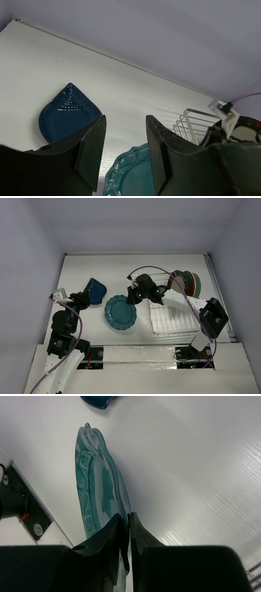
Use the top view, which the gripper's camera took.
**Question:** Relative to my fingertips, how far to the side is the dark blue plate located at (67, 112)?
**Answer:** Left 163 millimeters

**Question:** if the hand moves 300 millimeters straight ahead, does it still fall short of the dark blue plate located at (67, 112)
True or false?
**Answer:** False

